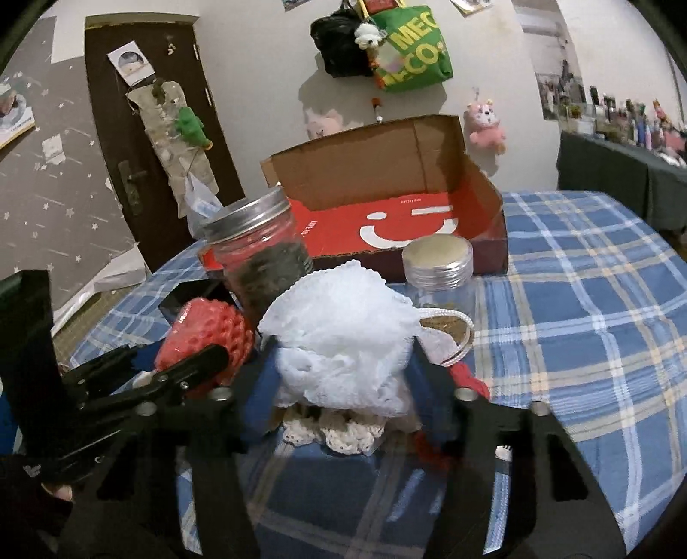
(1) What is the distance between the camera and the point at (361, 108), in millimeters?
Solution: 1099 mm.
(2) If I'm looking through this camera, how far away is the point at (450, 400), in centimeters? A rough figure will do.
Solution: 7 cm.
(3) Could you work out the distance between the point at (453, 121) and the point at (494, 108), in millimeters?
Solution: 915 mm.
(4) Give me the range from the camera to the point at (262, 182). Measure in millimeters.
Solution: 1504 mm.
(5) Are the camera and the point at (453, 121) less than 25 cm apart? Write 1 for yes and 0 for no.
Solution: 0
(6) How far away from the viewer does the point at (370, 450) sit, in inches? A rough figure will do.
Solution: 5 in.
